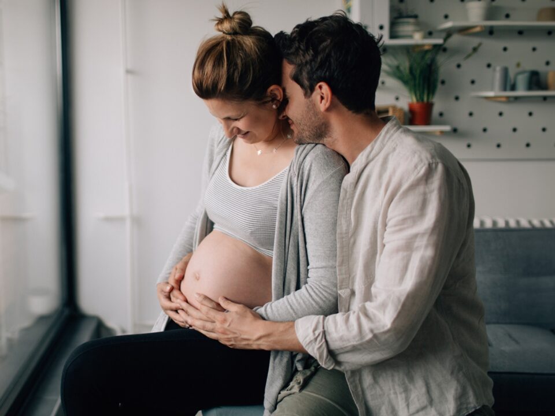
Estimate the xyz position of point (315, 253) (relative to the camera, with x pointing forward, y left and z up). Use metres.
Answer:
(1.24, -0.08, -0.10)

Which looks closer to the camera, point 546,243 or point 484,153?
point 546,243

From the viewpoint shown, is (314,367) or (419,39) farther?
(419,39)

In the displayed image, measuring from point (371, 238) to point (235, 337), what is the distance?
363 mm

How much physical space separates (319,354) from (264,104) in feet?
1.90

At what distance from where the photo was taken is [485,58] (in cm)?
265

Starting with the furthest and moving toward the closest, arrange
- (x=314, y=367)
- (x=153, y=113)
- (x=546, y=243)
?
(x=153, y=113)
(x=546, y=243)
(x=314, y=367)

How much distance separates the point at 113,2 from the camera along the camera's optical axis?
2.60 m

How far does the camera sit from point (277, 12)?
2641mm

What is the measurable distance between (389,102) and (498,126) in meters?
0.54

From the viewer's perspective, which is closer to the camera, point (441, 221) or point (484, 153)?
point (441, 221)

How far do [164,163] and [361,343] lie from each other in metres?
1.84

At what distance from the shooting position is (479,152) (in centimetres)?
271

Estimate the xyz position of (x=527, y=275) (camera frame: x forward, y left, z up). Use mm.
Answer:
(2227, -987, -266)

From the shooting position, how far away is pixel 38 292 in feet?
7.45

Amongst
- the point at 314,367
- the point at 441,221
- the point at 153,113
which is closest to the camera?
the point at 441,221

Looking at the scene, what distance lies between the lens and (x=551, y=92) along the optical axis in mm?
2545

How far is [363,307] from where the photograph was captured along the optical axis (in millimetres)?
1100

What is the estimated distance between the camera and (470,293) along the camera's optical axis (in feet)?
3.83

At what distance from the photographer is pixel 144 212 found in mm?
2740

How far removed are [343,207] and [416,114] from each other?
1.52m

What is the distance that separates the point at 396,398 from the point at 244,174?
65 cm

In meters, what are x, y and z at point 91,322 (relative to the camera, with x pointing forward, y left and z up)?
(2.73, 0.90, -0.55)
